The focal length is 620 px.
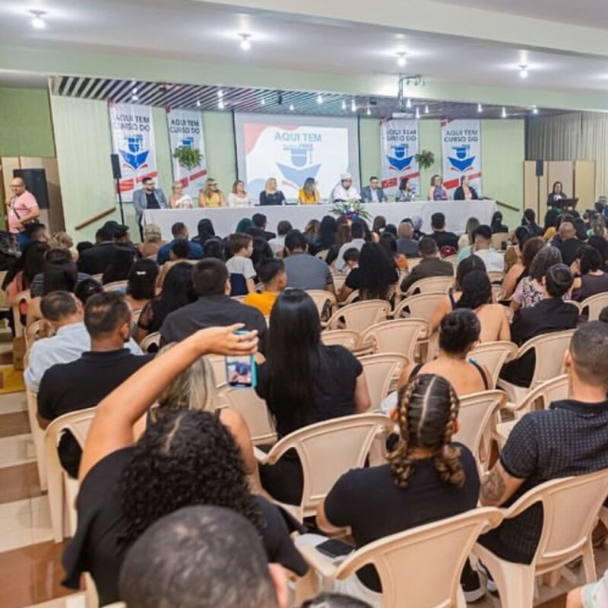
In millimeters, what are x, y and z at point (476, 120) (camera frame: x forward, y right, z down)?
(15922, 4464, -4738)

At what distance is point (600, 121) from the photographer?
53.6 ft

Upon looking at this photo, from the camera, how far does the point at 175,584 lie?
28.2 inches

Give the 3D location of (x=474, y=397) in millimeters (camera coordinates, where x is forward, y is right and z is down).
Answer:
(2576, 713, 389)

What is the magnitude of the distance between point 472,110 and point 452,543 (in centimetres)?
1377

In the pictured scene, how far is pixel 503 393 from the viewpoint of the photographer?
8.81 feet

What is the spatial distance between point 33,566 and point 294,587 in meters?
1.50

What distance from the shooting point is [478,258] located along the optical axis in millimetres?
4418

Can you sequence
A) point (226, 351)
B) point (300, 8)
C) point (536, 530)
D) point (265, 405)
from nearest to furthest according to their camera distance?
point (226, 351), point (536, 530), point (265, 405), point (300, 8)

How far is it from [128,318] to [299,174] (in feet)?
37.9

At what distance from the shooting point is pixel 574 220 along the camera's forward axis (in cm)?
762

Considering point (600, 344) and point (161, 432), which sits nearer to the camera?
point (161, 432)

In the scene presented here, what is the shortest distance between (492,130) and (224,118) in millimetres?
7354

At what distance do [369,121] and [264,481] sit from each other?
13.3m

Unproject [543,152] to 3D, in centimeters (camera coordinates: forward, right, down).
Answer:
(1773, 687, -436)

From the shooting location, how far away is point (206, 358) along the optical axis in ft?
6.29

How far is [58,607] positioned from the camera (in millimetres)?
2545

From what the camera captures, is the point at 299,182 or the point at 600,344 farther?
the point at 299,182

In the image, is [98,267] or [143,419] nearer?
[143,419]

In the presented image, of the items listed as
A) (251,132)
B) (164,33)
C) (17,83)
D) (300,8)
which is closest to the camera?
(300,8)

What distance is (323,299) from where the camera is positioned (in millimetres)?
5191

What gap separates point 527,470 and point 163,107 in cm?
1154

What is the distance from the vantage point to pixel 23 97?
1113cm
